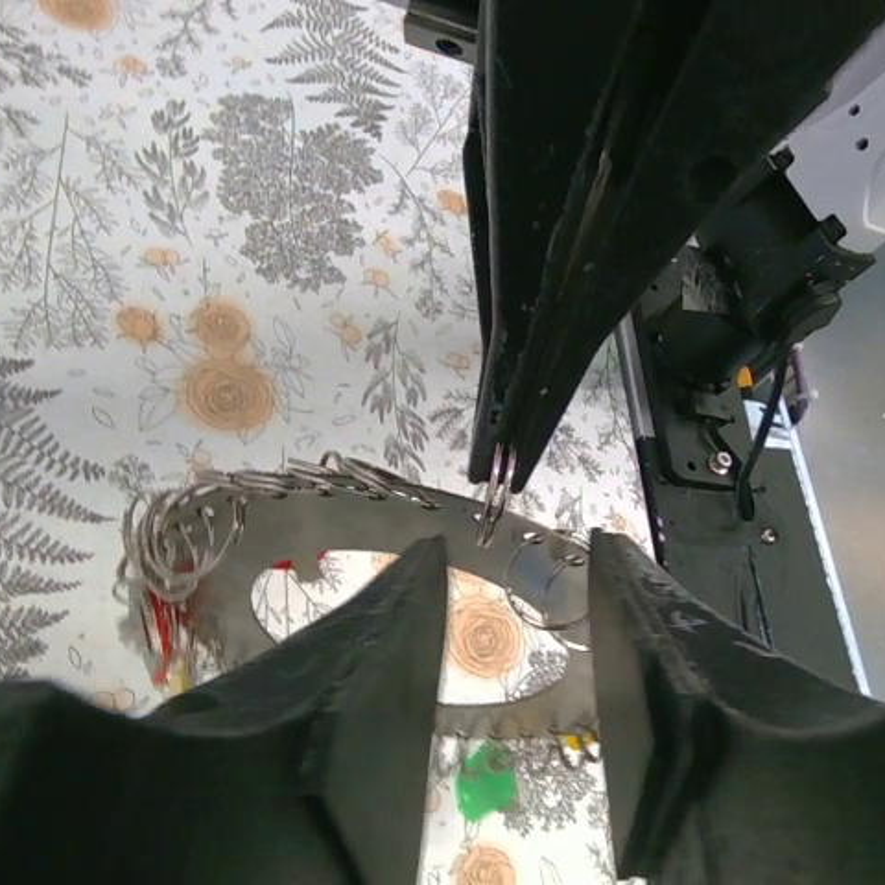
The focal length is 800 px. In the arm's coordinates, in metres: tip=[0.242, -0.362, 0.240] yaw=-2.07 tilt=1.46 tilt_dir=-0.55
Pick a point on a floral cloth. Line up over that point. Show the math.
Floral cloth: at (107, 277)
Spot straight below the gripper: (317, 775)
Offset right in the image ≈ -0.138 m
Offset up in the image ≈ 0.222 m
Image right, in the arm's axes = (cos(yaw), sin(yaw)) = (cos(-2.07), sin(-2.07)) = (-0.479, -0.878)
Image up, in the arm's axes = (-sin(yaw), cos(yaw)) = (0.878, -0.479)
Move = offset right · image right + offset up · image up = -0.138 · (-0.479, -0.878) + 0.222 · (0.878, -0.479) = (0.261, 0.015) m
New position = tip + move = (0.242, -0.362) + (0.261, 0.015) = (0.503, -0.347) m
Distance to move = √(0.261² + 0.015²) = 0.261 m
Lined up before moving (within 0.02 m)? 0.261 ≥ 0.02, so no
